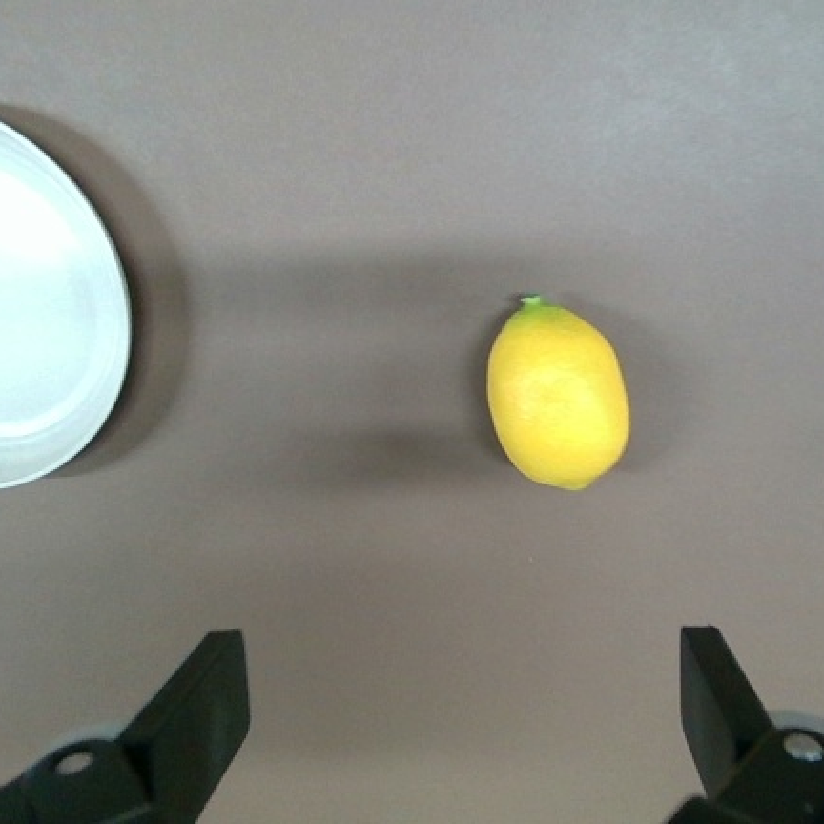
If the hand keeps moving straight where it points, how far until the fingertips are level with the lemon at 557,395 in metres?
0.157
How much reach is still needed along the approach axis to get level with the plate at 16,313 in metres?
0.225
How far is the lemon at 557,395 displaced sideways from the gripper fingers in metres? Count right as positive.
0.031
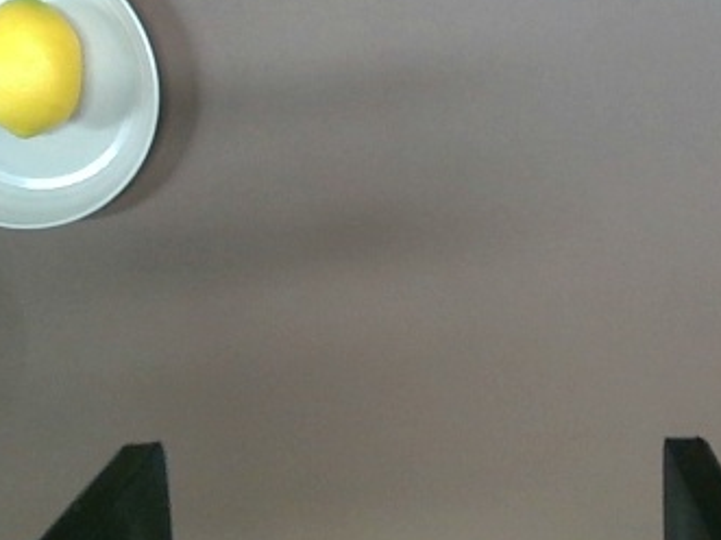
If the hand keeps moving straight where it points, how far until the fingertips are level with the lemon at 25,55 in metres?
0.356
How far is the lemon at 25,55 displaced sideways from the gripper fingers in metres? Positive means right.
-0.257
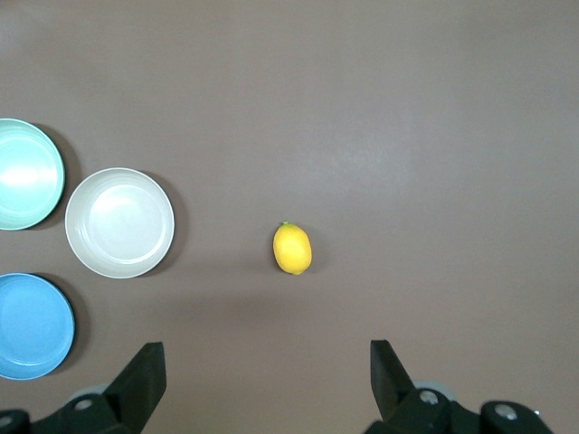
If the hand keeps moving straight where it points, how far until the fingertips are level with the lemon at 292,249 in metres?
0.409
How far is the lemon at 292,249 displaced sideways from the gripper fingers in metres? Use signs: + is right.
0.016
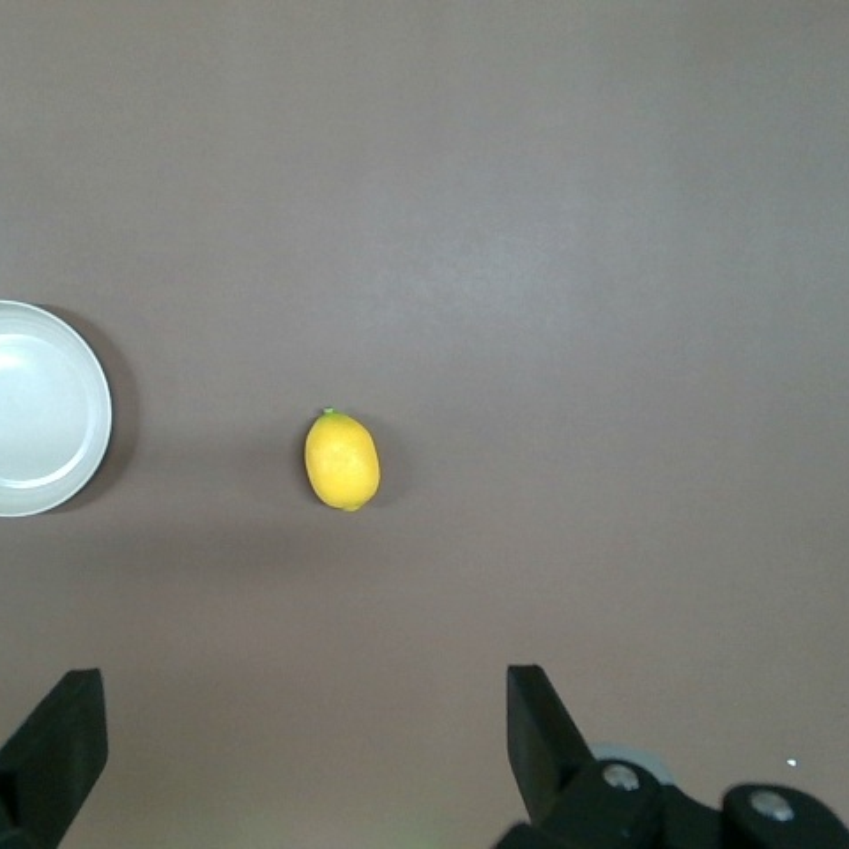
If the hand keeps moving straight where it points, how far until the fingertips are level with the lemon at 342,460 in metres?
0.419
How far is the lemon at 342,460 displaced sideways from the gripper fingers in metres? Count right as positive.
0.006
